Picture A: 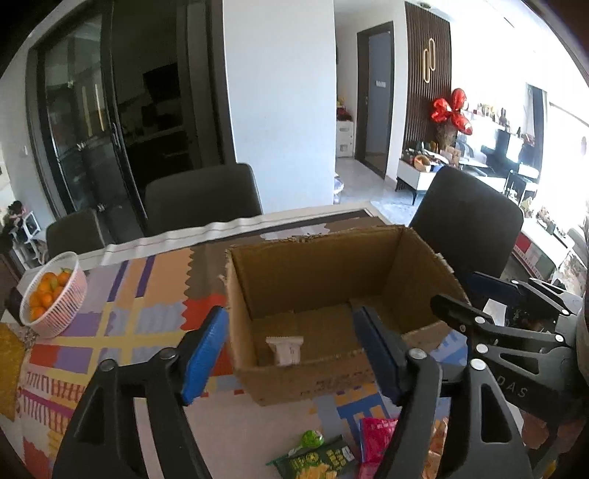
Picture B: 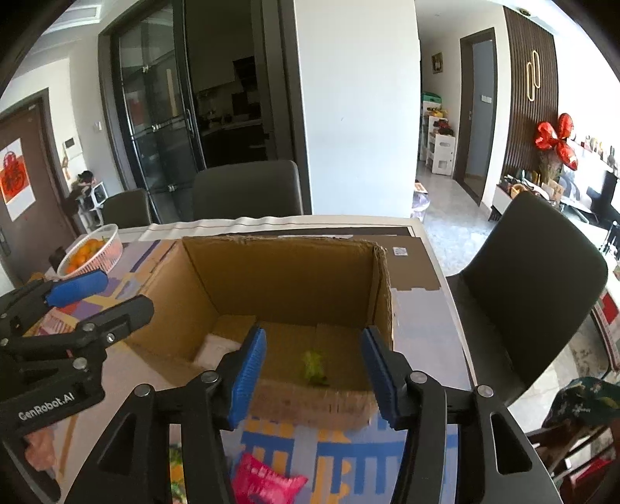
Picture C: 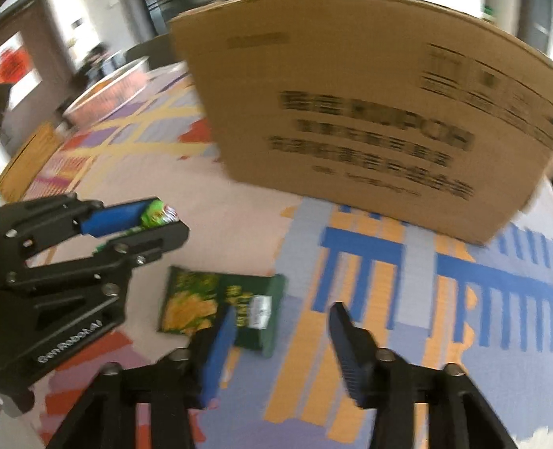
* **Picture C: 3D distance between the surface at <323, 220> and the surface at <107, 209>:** 14 cm
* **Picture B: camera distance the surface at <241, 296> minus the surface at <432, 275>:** -9 cm
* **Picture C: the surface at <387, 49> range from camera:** 7 cm
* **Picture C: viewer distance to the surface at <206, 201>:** 20 cm
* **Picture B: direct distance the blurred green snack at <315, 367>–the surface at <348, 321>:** 7 cm
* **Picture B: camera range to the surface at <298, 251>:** 24 cm
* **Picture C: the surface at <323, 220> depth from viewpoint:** 17 cm
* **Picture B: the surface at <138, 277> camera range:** 45 cm
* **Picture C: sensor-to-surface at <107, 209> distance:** 12 cm
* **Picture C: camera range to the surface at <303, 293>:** 15 cm
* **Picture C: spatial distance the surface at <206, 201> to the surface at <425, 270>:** 18 cm
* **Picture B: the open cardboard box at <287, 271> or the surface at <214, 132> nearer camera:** The open cardboard box at <287, 271>
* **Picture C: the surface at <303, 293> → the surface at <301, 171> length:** 8 cm
